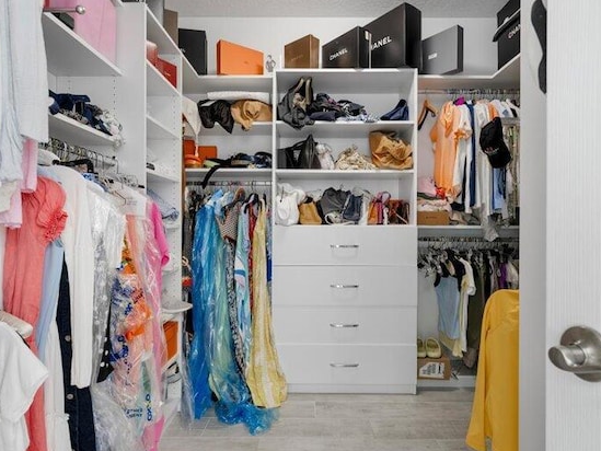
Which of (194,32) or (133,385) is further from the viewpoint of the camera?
(194,32)

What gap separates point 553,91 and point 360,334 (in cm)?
202

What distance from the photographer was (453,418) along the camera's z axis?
85.9 inches

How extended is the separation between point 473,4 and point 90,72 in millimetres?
2428

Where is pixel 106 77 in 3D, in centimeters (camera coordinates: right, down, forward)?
(-89, -68, 179)

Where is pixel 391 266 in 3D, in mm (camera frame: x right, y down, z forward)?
(567, 256, 2412)

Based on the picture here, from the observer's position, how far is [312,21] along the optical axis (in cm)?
279

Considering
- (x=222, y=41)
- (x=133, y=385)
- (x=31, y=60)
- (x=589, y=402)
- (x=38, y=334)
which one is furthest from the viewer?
(x=222, y=41)

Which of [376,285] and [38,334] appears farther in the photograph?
[376,285]

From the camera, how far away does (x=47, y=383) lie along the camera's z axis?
1.13 meters

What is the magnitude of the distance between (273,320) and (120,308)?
1152 mm

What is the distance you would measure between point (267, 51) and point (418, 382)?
8.27 feet

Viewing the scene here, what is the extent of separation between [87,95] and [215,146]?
1.04 m

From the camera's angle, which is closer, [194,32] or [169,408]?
[169,408]

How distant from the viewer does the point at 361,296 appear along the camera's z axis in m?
2.42

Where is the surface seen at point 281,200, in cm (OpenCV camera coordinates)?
(-11, -15, 240)

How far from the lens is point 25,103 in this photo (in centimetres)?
93

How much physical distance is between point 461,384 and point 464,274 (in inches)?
29.7

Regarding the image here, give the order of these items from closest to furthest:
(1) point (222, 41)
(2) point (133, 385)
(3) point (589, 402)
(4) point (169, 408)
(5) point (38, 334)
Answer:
1. (3) point (589, 402)
2. (5) point (38, 334)
3. (2) point (133, 385)
4. (4) point (169, 408)
5. (1) point (222, 41)

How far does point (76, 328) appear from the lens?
3.97 ft

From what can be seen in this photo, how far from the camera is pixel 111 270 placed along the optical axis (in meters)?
1.39

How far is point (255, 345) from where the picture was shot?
2.39 meters

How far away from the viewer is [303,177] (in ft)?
9.00
